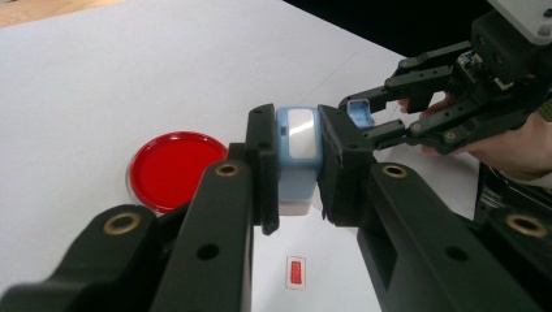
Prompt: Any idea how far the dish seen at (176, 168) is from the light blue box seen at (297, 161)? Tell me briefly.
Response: Straight line: 5.6 inches.

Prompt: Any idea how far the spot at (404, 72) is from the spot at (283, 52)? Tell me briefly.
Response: Straight line: 7.5 inches.

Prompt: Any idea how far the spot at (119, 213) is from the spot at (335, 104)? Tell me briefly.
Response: Straight line: 11.6 inches.

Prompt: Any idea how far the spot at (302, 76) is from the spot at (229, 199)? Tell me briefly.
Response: Straight line: 12.3 inches.

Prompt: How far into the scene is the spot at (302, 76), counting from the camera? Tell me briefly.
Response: Maybe 14.0 inches.

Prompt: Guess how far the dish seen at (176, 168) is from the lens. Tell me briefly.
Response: About 8.3 inches.

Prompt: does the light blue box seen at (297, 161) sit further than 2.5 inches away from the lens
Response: yes

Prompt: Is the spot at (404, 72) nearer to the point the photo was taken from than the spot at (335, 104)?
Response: yes

